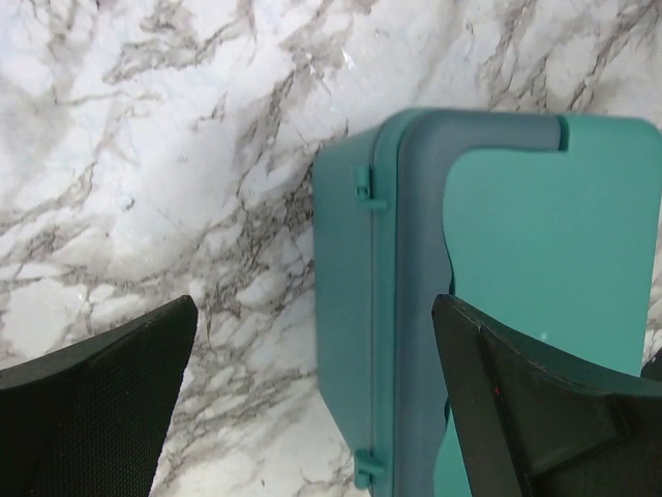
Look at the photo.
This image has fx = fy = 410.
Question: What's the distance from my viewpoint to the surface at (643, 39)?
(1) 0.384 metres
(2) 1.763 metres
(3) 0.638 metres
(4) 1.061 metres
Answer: (1)

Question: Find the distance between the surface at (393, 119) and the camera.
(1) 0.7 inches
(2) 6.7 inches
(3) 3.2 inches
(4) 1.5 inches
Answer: (2)

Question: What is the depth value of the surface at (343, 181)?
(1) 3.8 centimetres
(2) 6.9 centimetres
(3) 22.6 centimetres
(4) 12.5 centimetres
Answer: (3)

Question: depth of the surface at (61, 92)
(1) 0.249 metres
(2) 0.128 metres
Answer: (1)

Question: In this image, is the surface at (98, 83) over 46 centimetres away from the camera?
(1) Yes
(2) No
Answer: (2)

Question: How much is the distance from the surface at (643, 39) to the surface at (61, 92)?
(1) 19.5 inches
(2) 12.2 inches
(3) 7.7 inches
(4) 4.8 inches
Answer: (1)

